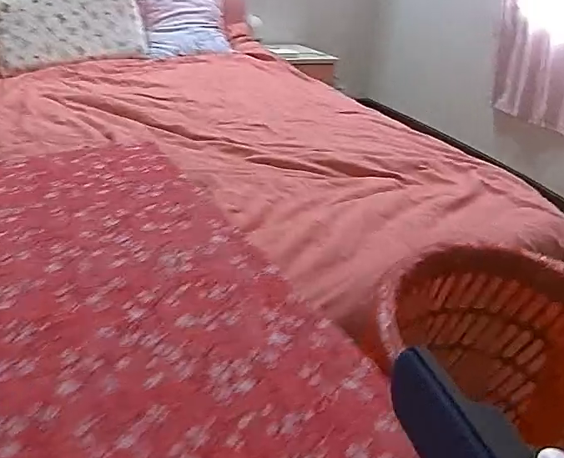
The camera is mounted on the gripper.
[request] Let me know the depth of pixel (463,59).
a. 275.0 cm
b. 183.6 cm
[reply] a
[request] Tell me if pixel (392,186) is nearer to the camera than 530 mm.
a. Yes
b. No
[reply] b
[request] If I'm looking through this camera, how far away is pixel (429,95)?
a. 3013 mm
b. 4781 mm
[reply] a
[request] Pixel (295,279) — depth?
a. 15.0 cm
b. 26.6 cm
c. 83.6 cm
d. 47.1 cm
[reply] c
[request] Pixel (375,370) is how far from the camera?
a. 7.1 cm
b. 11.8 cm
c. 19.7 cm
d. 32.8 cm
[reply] d
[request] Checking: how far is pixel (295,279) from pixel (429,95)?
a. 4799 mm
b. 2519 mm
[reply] b
